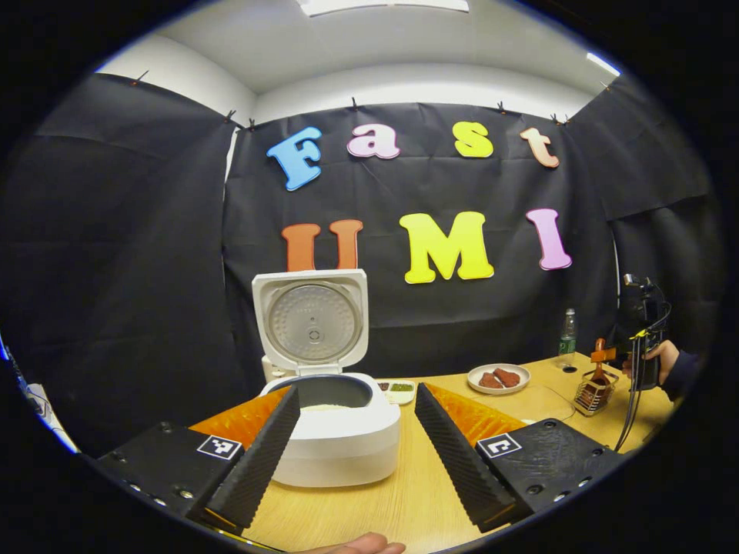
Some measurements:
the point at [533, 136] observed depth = 0.77 m
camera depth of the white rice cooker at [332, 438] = 0.21 m
